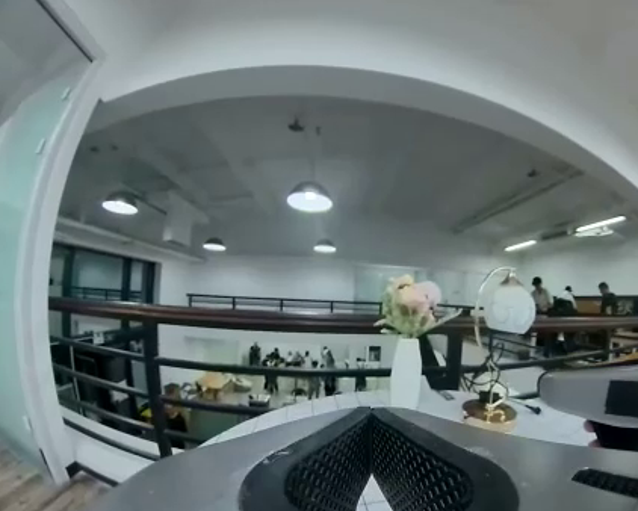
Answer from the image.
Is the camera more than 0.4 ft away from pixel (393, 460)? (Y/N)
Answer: N
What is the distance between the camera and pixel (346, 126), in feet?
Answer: Approx. 9.0 ft
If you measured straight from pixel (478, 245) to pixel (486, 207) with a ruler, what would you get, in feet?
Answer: Approx. 4.5 ft
